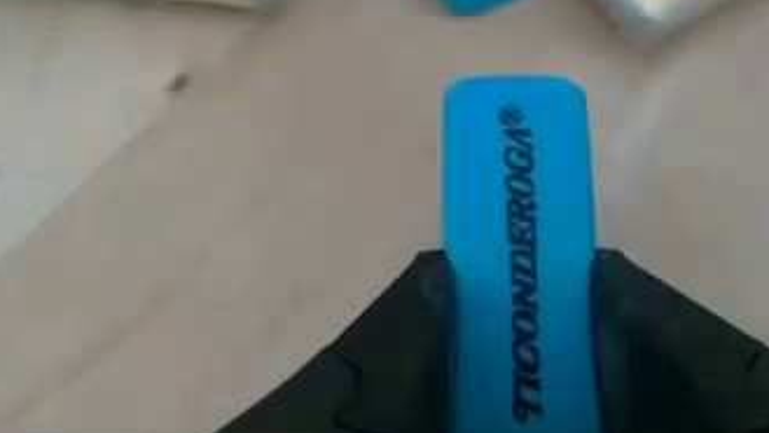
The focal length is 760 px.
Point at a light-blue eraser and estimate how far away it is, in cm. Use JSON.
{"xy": [520, 162], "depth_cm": 9.3}
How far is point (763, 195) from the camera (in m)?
0.128
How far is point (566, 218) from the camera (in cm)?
9.2
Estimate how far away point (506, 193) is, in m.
0.092
